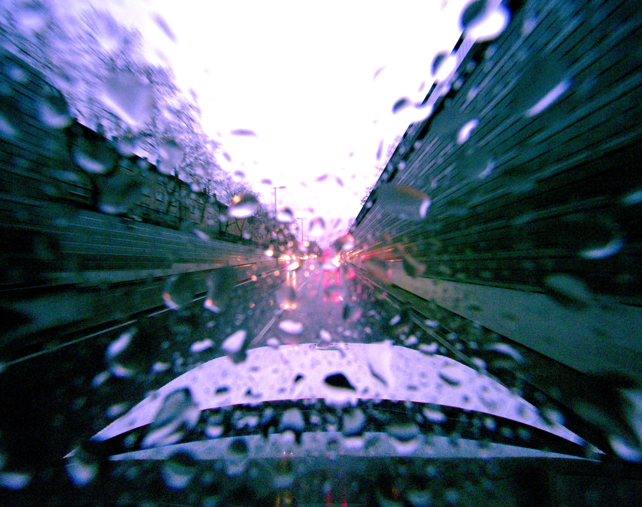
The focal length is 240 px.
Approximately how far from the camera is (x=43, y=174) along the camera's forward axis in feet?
15.4

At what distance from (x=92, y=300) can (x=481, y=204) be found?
320 inches

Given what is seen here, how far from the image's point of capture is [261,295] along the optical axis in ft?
30.3

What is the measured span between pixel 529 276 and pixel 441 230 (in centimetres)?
272

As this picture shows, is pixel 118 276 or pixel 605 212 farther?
pixel 118 276

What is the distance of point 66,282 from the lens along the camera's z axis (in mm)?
4846

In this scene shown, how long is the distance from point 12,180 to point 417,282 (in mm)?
9330

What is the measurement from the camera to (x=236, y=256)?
119 feet

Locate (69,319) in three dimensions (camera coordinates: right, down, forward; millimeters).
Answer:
(-5188, 1345, 4865)

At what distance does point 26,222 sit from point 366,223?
53.2 feet

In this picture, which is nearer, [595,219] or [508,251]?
[595,219]

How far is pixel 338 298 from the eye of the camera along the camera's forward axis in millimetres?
8368

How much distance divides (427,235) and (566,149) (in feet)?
13.5

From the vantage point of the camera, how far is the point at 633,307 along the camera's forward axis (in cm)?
220

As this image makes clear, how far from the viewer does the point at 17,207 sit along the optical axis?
4.27 meters

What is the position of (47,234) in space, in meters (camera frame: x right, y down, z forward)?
(-5.45, -0.34, 4.71)

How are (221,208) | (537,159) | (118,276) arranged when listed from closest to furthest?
(537,159) → (118,276) → (221,208)

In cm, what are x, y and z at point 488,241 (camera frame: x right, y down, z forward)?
(289, -19, 426)

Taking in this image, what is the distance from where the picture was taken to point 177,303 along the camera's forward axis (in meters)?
7.48

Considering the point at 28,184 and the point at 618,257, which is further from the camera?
the point at 28,184

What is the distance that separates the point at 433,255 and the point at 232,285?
30.5ft

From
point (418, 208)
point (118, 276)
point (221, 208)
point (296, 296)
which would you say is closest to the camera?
point (418, 208)

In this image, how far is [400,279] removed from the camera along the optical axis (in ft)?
31.2
